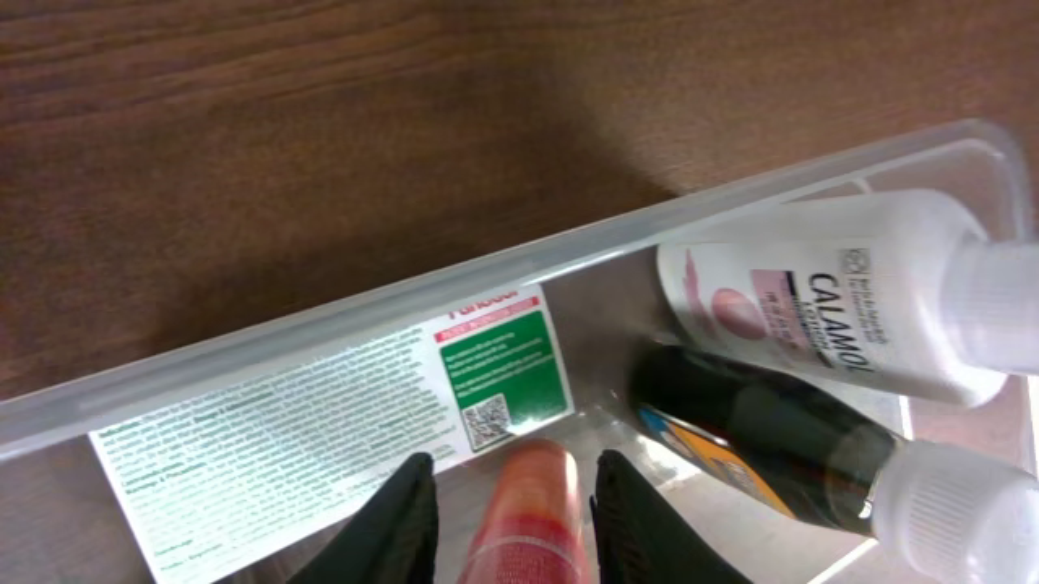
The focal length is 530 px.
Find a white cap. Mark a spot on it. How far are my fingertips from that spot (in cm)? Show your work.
Where the fingertips would meet: pixel (514, 478), depth ≈ 9.5 cm
White cap: pixel (991, 286), depth ≈ 11.4 cm
Ahead = object depth - fingertip depth = 11.4 - 9.5 = 1.9 cm
Right of the fingertips ≈ 10.4 cm
Down from the fingertips ≈ -3.5 cm
Total distance = √(ahead² + right² + down²) = √(1.9² + 10.4² + (-3.5)²) = 11.1 cm
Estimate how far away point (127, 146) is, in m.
0.15
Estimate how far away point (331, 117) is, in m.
0.17
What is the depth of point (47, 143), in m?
0.14
